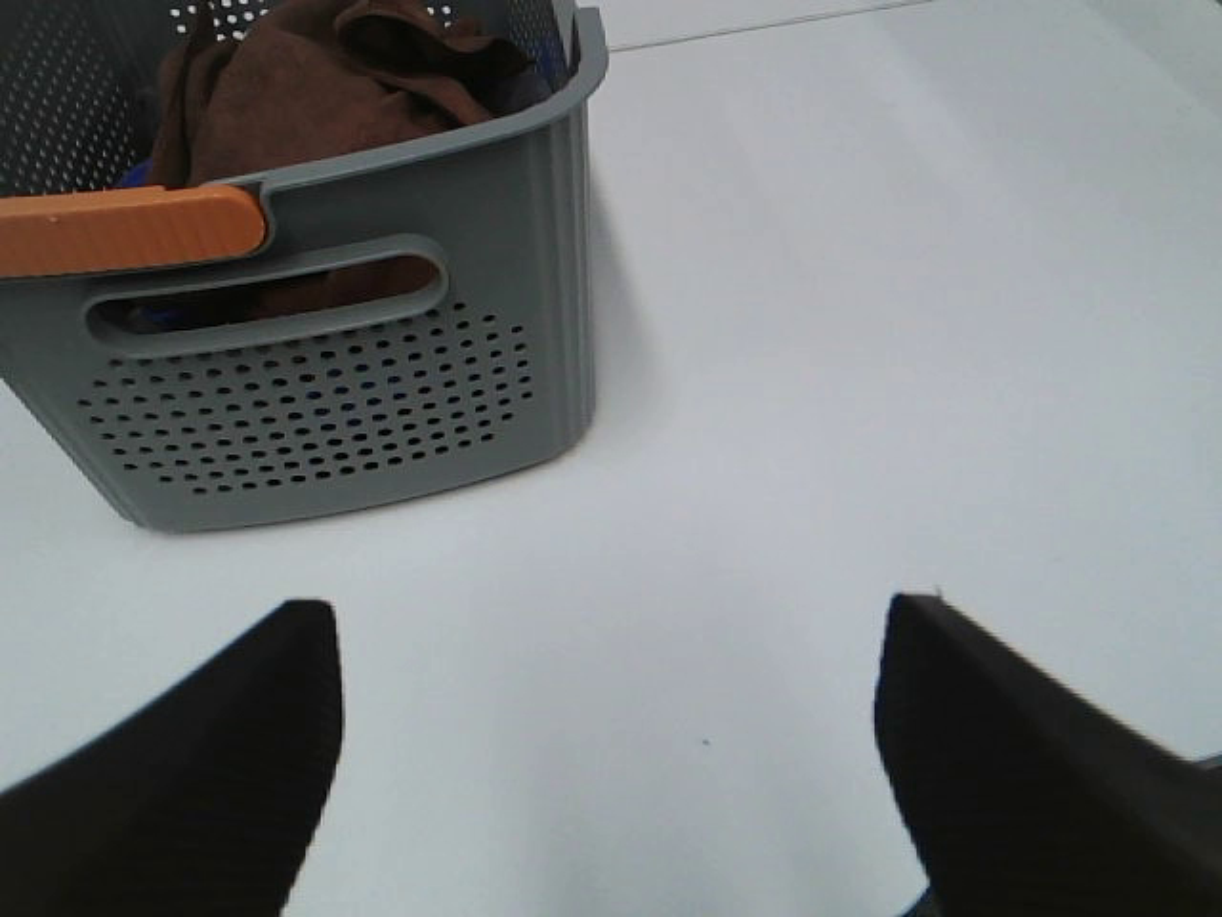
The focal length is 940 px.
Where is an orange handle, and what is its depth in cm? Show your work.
Position in the image: (134, 228)
Edge pixels: (127, 190), (134, 268)
Size in the image = √((134 − 127)² + (268 − 190)²) = 78 px
Physical size ≈ 2.4 cm
Depth = focal length × physical size ÷ size in the image = 940 × 2.4 ÷ 78 = 28.9 cm
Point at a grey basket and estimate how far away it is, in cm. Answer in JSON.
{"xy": [455, 383], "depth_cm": 38.2}
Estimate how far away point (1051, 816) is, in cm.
8.1
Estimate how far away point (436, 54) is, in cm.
45.3
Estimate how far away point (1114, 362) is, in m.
0.480
